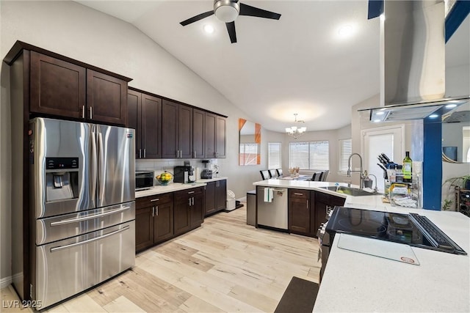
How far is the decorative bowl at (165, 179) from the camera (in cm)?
347.9
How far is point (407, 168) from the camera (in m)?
1.807
